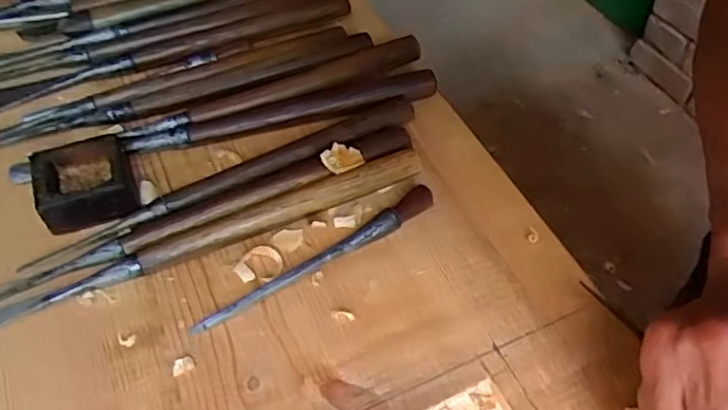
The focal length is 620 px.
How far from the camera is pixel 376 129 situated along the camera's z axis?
376 millimetres

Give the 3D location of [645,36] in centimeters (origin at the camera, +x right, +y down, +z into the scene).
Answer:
(62.3, -37.3, 136.6)

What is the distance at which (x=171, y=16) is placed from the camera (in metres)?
0.45

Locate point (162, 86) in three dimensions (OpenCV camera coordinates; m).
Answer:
(-0.133, -0.079, 0.409)

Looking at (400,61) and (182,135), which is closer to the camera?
(182,135)

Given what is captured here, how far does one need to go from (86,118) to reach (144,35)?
0.09 meters

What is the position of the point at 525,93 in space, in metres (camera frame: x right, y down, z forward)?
(0.335, -0.232, 1.285)

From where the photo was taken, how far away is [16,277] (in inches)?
12.71

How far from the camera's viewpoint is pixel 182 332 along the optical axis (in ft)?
1.00

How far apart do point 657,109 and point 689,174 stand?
0.561 ft

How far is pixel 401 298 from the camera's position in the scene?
1.038 feet

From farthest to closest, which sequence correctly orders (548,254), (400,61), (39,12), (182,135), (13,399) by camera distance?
(39,12) → (400,61) → (182,135) → (548,254) → (13,399)

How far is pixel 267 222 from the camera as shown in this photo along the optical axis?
1.098ft

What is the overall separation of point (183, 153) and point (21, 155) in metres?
0.10

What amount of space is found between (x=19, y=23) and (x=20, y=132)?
12.1 centimetres

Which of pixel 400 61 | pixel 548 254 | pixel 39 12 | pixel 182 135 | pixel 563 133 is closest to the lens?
pixel 548 254

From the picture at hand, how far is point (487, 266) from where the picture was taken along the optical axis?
0.33m

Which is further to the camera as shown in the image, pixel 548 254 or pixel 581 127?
pixel 581 127

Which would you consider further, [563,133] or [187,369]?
[563,133]

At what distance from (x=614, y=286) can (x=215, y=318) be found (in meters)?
0.87

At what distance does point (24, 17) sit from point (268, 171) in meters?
0.26

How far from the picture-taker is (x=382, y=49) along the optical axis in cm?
41.8

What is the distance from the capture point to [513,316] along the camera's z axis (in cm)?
31.1
